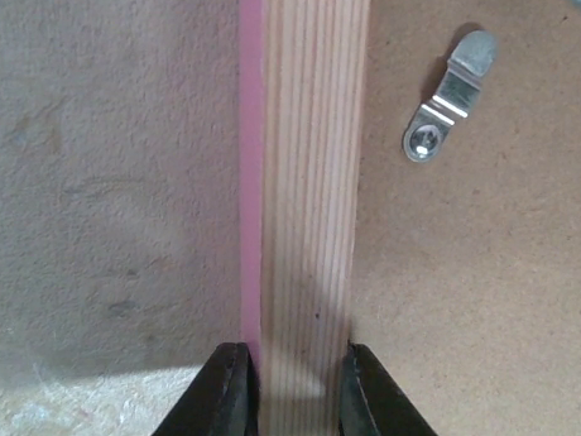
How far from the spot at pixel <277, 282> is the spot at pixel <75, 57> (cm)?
about 4.7 cm
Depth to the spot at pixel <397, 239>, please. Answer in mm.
about 94 mm
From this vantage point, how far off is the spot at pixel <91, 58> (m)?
about 0.076 m
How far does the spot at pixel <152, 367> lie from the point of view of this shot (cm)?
about 9.9 cm
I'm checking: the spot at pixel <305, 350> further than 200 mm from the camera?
no
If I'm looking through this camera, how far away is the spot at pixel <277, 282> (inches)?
about 3.0 in
